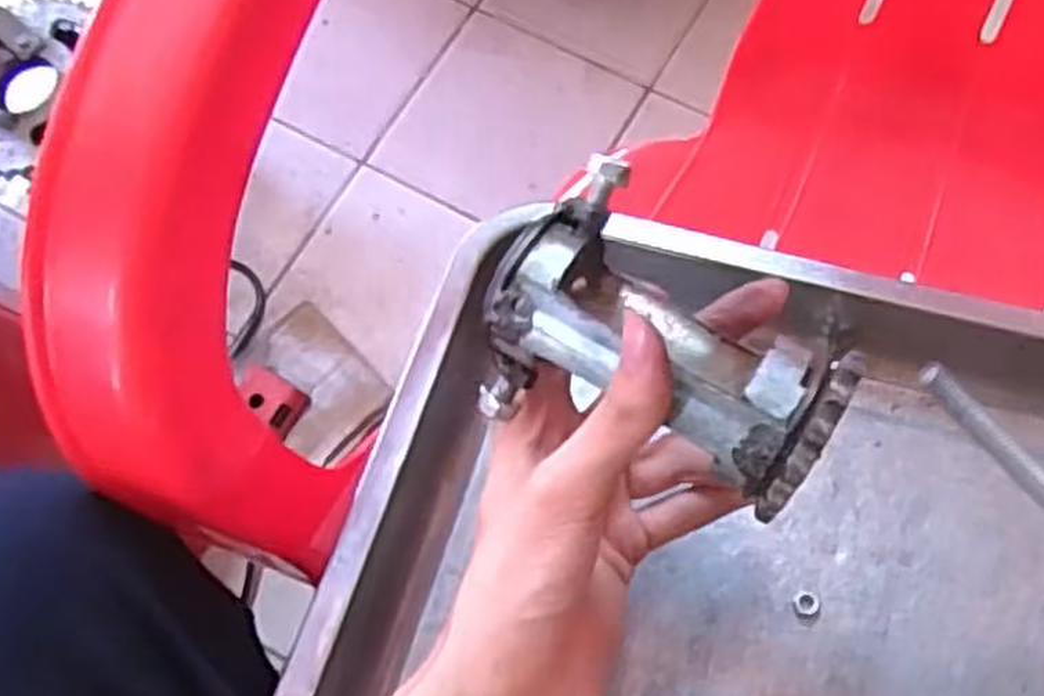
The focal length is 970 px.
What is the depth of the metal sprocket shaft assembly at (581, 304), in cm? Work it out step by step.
Edge pixels: (509, 245), (800, 487)
Actual size: about 11.6 cm
Size in the image = sqrt((800 - 509)^2 + (487 - 245)^2) = 378 px
Distance = focal length * actual size / size in the image = 970 * 11.6 / 378 = 29.8 cm
